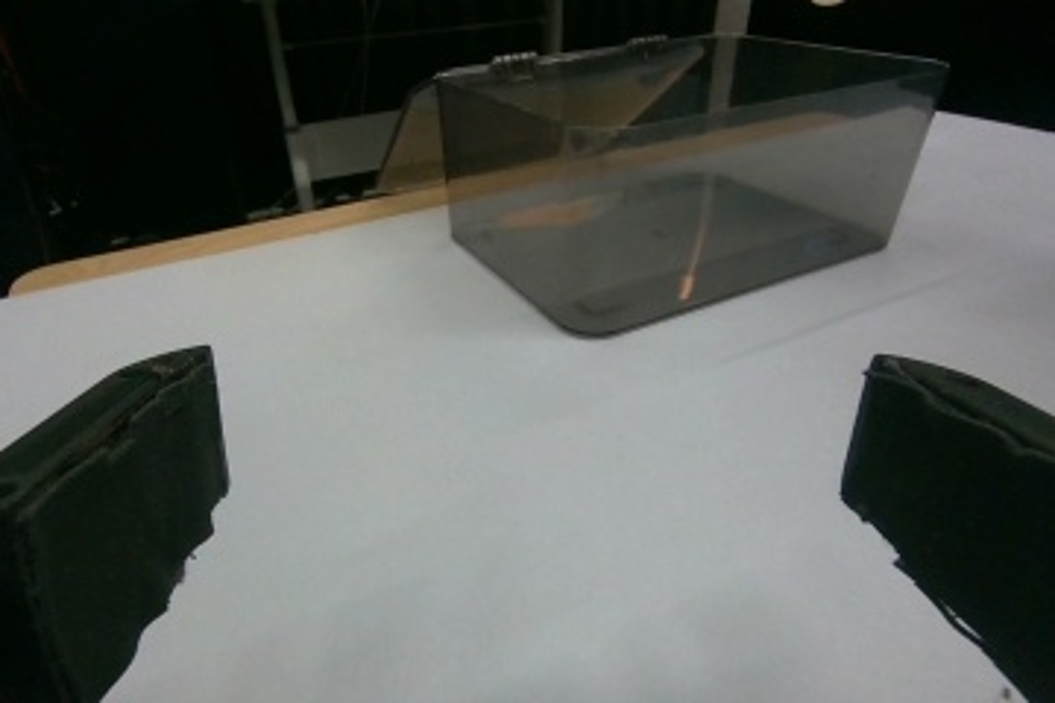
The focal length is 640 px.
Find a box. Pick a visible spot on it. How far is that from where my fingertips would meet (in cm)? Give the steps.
Where the fingertips would meet: at (529, 394), depth: about 11.4 cm
Box: at (678, 168), depth: about 27.0 cm
Ahead = object depth - fingertip depth = 27.0 - 11.4 = 15.6 cm
Right of the fingertips: about 7.7 cm
Down from the fingertips: about -8.6 cm
Total distance = sqrt(ahead^2 + right^2 + down^2) = sqrt(15.6^2 + 7.7^2 + (-8.6)^2) = 19.4 cm
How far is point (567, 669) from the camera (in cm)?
17.0
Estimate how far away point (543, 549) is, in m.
0.20
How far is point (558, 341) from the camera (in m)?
0.30
